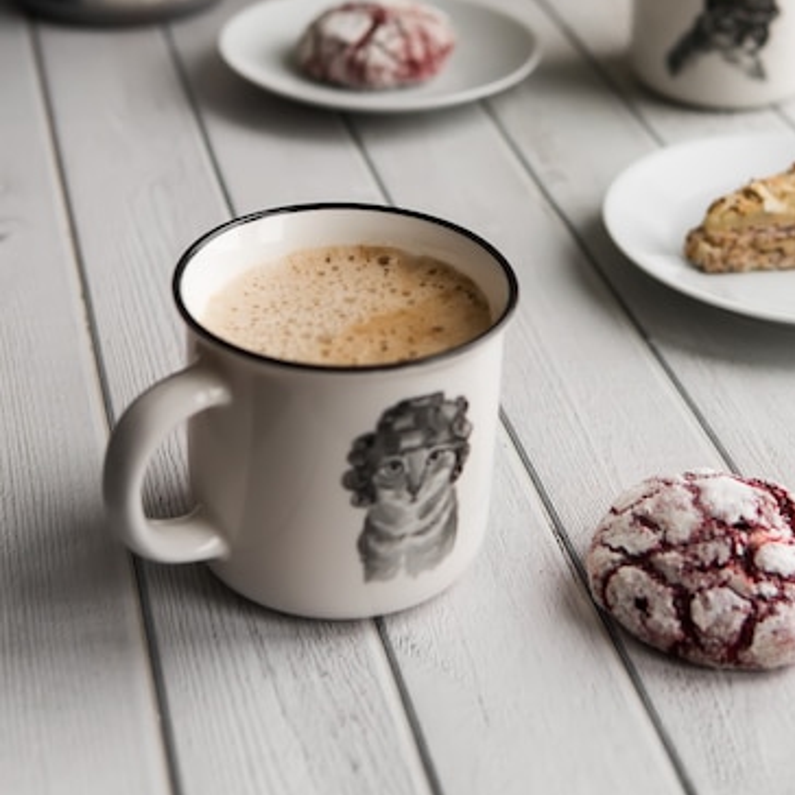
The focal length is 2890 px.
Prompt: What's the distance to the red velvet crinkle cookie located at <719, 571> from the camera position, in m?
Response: About 0.814 meters.

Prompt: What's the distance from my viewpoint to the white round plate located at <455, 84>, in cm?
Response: It's about 111.8 centimeters away.

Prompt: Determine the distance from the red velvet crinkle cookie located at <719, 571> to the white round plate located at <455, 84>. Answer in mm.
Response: 344 millimeters or so.

